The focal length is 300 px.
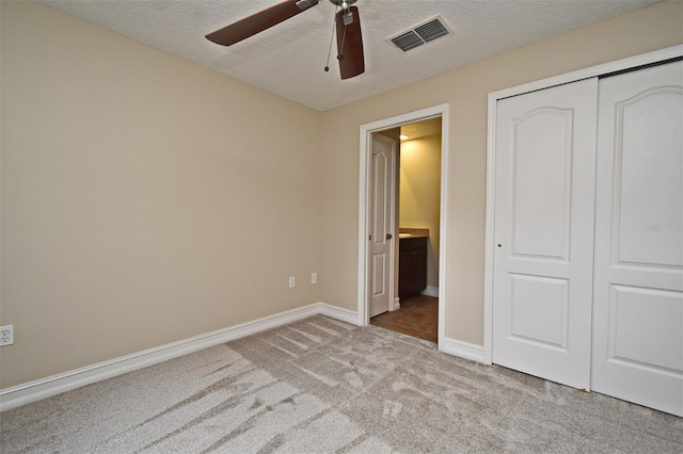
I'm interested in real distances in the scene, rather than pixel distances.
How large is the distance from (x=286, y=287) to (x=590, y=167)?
2.95 meters

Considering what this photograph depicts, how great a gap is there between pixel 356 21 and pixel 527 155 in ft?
5.38

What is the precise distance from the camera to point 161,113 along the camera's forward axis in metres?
2.46

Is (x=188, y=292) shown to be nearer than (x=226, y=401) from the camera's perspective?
No

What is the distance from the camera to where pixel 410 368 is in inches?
95.0

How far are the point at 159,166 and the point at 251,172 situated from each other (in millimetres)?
846

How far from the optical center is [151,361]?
2.43 m

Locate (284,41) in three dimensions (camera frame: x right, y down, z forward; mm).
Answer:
(-437, -1425, 2297)

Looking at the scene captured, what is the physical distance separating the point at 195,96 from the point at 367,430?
289 centimetres

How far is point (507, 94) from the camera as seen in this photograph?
2389 mm

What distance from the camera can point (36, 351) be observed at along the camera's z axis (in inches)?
77.0

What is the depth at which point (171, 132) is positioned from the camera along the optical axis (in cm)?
252

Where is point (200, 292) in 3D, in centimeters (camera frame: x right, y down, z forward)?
(-129, 60, 273)

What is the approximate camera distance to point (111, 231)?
2236mm

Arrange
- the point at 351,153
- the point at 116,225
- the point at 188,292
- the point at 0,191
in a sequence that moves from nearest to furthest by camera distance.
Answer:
the point at 0,191 < the point at 116,225 < the point at 188,292 < the point at 351,153

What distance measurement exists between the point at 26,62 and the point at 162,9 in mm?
906

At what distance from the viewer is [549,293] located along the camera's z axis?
2254 millimetres

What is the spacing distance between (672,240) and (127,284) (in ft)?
12.2

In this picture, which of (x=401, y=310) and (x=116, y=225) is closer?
(x=116, y=225)

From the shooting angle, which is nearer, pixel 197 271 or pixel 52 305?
pixel 52 305

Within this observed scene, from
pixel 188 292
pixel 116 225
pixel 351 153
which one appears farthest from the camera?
pixel 351 153

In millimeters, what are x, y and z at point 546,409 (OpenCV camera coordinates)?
(1292, 1151, 1888)

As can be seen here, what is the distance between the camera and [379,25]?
82.6 inches
